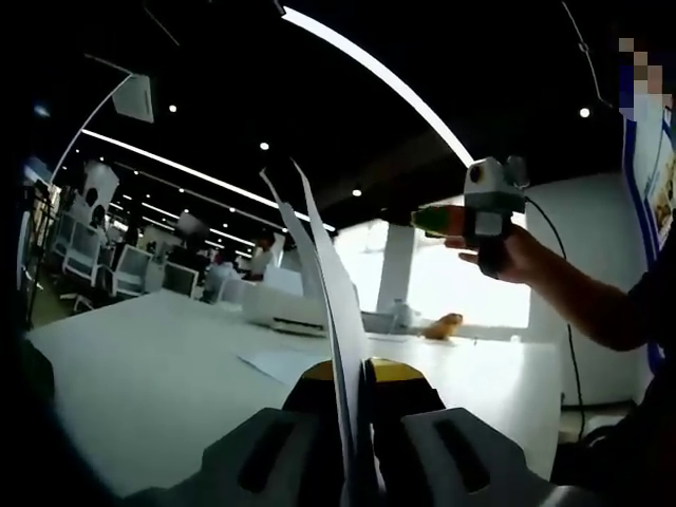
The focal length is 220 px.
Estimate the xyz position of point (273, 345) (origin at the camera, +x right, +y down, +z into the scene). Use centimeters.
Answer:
(-20.7, 22.4, 48.6)

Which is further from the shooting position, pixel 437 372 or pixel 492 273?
pixel 437 372

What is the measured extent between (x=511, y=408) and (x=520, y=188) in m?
0.307

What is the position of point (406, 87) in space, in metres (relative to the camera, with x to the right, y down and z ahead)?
(0.387, -1.339, 1.387)

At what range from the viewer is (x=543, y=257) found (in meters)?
0.209

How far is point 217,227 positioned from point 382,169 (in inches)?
176.68

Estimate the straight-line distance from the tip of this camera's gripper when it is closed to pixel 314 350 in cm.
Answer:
49.7

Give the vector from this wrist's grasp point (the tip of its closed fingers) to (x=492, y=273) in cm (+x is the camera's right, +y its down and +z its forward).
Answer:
(19.1, -2.5, 14.6)

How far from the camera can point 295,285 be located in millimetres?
1149

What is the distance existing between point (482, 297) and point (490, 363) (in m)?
1.965

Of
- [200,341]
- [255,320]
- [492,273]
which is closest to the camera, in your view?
[492,273]

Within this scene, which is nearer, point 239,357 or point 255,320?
point 239,357

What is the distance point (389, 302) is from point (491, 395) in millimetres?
3185

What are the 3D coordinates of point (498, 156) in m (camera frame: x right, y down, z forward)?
(1.851, -1.288, 2.314)

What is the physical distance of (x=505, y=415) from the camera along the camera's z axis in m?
0.186

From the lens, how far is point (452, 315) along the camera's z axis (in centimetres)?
168.9

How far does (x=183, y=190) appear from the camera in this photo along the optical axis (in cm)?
396.9

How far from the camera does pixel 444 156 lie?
8.899 ft

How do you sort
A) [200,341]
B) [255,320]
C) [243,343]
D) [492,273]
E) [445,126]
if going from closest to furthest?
1. [492,273]
2. [200,341]
3. [243,343]
4. [255,320]
5. [445,126]

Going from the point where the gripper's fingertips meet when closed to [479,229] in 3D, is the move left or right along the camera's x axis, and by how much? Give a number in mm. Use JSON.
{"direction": "right", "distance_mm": 116}

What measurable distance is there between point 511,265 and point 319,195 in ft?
14.104

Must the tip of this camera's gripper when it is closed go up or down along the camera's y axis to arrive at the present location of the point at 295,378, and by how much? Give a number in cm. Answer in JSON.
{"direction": "down", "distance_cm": 14.3}

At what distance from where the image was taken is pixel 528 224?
78.56 inches

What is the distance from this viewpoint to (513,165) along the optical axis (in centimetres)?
20.4

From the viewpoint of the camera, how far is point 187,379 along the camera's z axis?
0.532ft

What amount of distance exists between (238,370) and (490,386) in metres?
0.459

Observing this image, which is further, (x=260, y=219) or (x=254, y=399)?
(x=260, y=219)
